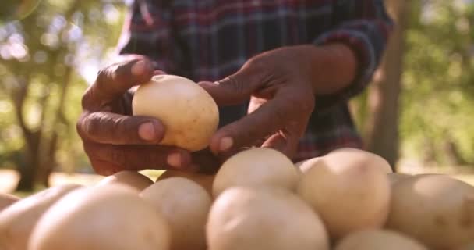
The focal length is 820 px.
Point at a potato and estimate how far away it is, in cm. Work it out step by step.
Location: (347, 193)
Edge pixels: (304, 173), (387, 213)
Size in the image = sqrt((387 - 304)^2 + (213 - 173)^2) = 92 px
Real size ≈ 7.3 cm
Depth = focal length * real size / size in the image = 820 * 7.3 / 92 = 65.1 cm
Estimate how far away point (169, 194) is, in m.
0.70
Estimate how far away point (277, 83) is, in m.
0.94
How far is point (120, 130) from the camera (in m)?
0.84
